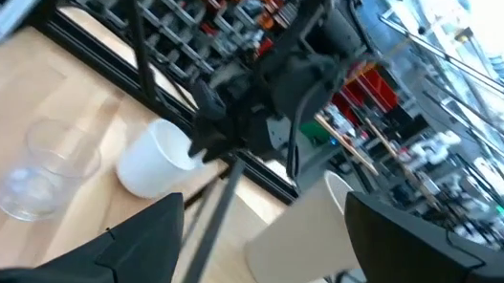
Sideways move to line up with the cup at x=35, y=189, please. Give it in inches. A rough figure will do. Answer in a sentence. Laterally, the cup at x=35, y=189 lies away from the gripper tips by 8in left.
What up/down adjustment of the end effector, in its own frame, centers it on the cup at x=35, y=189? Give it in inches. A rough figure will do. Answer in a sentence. The up/down move of the end effector in its own frame that lines it up with the cup at x=35, y=189 is 4in down.
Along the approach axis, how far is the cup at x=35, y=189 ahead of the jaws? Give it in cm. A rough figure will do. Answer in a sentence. The approach depth from the fingertips to the cup at x=35, y=189 is about 18cm.
